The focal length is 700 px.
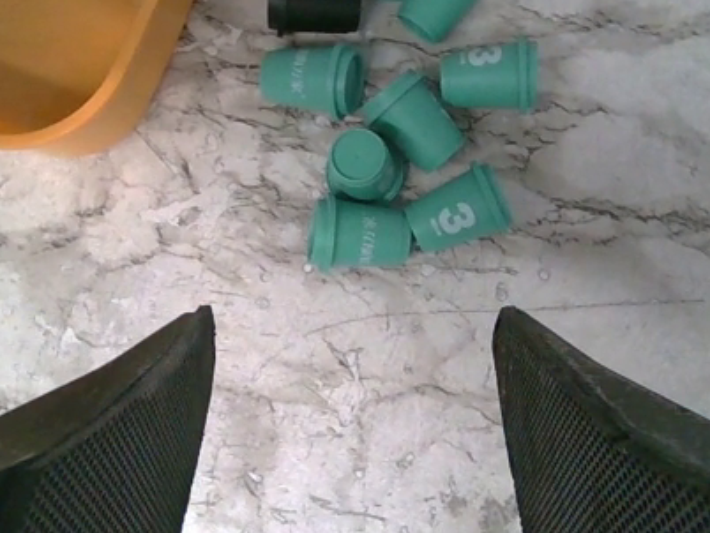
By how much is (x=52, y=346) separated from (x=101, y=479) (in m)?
0.270

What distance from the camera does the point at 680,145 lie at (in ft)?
1.085

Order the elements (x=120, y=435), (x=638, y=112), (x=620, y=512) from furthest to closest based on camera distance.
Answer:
1. (x=638, y=112)
2. (x=120, y=435)
3. (x=620, y=512)

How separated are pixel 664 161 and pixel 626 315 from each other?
77 mm

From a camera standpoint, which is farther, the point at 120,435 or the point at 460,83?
the point at 460,83

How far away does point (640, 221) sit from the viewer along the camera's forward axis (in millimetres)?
328

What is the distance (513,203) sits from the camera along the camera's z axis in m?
0.332

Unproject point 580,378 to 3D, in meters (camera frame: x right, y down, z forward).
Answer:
(0.033, 0.016, 0.101)

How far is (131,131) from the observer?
0.340 m

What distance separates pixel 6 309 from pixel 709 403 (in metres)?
0.337

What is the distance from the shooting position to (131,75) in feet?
0.969

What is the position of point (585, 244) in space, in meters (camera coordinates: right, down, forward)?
(0.110, -0.011, 0.329)

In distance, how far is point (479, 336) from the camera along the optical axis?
32.7 centimetres

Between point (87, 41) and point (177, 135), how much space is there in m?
0.068

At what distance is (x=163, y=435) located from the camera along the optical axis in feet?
0.381

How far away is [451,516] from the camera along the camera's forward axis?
320mm

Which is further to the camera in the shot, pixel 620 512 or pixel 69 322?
pixel 69 322

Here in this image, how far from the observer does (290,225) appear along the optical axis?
1.101 feet

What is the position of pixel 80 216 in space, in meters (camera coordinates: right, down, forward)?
(-0.135, -0.025, 0.340)

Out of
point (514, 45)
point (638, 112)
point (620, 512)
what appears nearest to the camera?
point (620, 512)

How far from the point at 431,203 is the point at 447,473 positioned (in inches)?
4.91

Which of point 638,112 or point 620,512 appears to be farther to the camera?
point 638,112

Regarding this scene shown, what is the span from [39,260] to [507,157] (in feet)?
0.765
